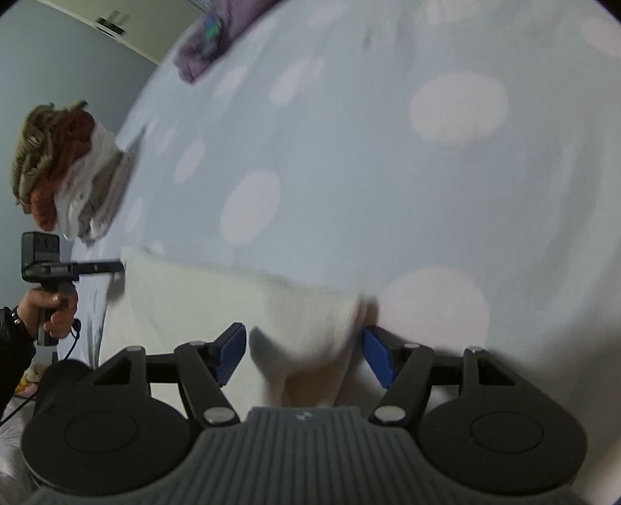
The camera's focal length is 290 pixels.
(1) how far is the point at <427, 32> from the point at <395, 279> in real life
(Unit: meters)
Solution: 0.207
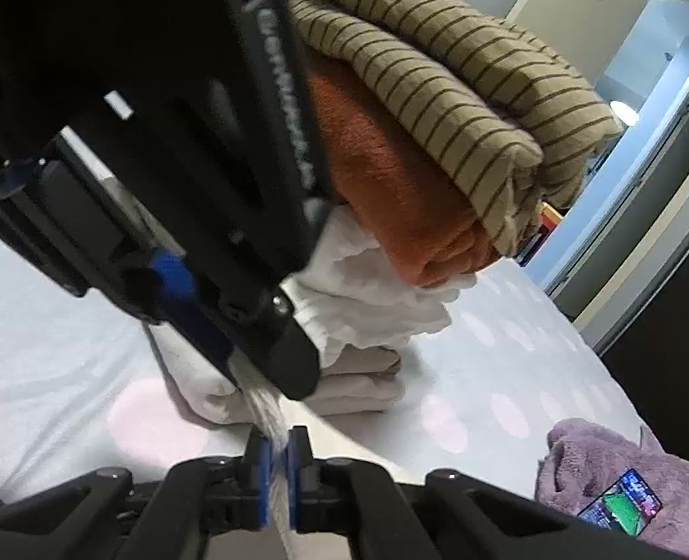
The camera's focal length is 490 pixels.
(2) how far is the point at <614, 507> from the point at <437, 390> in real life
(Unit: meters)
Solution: 0.304
